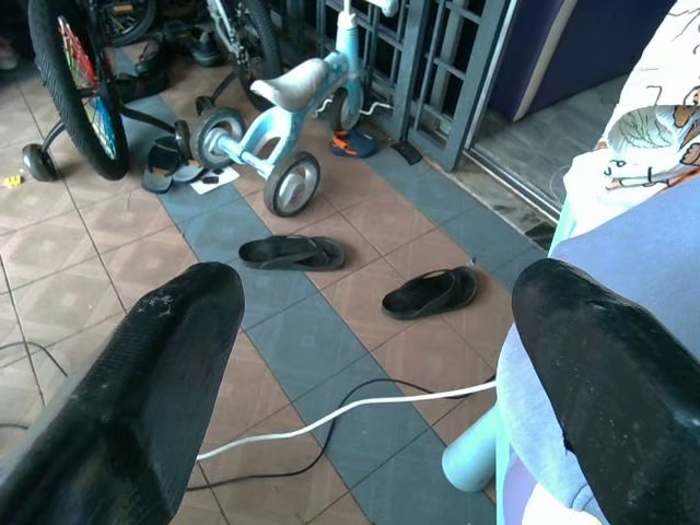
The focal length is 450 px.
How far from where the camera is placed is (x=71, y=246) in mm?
1107

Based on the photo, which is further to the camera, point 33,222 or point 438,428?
point 33,222

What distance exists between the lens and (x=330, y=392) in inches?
36.36

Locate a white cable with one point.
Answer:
(340, 410)

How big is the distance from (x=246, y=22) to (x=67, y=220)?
756 mm

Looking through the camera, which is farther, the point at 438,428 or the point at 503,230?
the point at 503,230

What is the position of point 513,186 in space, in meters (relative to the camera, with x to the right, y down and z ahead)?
(0.470, -0.225, 1.325)

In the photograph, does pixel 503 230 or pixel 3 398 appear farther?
pixel 503 230

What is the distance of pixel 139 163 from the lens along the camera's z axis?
1296 millimetres

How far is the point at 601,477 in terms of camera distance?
0.072 m

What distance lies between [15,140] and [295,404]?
1183 millimetres

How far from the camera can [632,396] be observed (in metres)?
0.064

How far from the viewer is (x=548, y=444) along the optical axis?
0.227 metres

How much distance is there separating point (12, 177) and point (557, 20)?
157.5 centimetres

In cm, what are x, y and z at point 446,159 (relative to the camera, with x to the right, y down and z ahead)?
(27.3, -30.8, 133.3)

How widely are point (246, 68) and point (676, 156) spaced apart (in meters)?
1.340

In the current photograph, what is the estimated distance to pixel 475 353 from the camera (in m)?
0.996

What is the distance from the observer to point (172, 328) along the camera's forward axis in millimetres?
69
